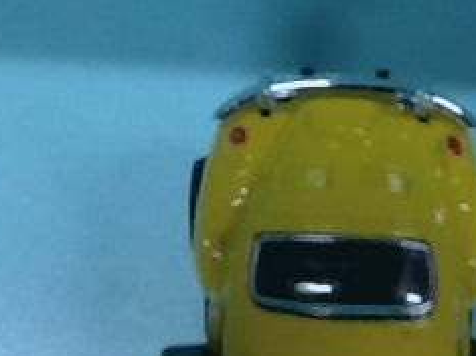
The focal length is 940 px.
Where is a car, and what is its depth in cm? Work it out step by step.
Location: (339, 197)
Opposite edges: (205, 309), (470, 309)
Size in pixels = 470 − 205 = 265 px
Actual size ≈ 4.1 cm
Distance from the camera = focal length × actual size / size in pixels = 940 × 4.1 / 265 = 14.5 cm
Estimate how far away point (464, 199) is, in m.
0.146
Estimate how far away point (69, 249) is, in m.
0.198
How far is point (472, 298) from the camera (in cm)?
14.6
